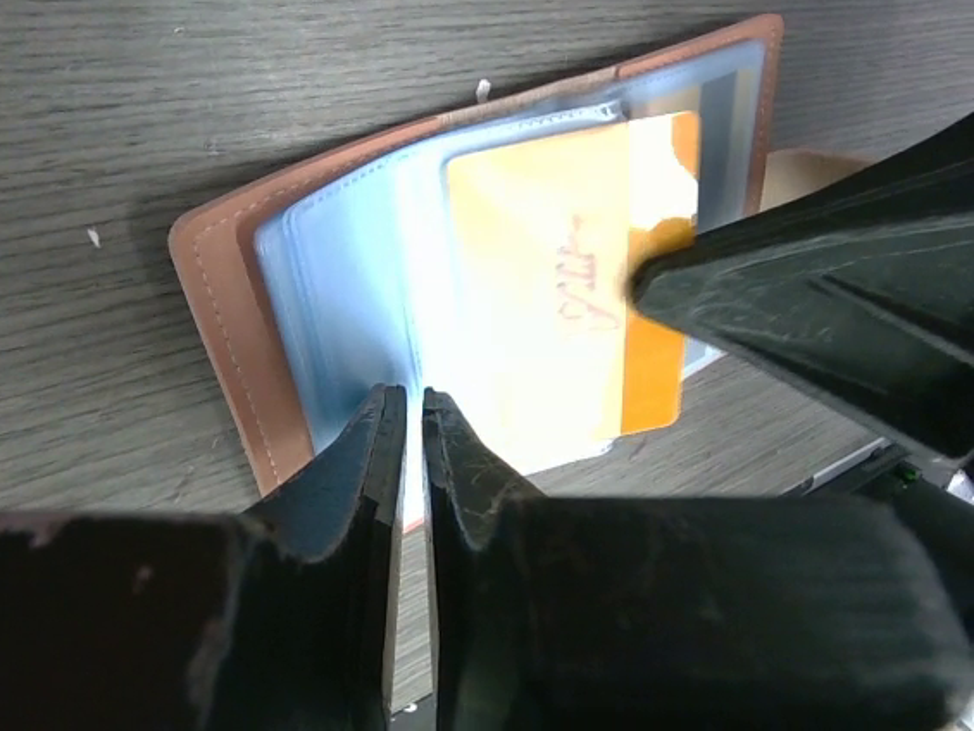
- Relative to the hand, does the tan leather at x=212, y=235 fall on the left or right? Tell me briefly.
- Confirmed: left.
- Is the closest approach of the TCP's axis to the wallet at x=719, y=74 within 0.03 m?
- No.
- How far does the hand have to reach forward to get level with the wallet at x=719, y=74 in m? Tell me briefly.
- About 0.067 m, forward only.
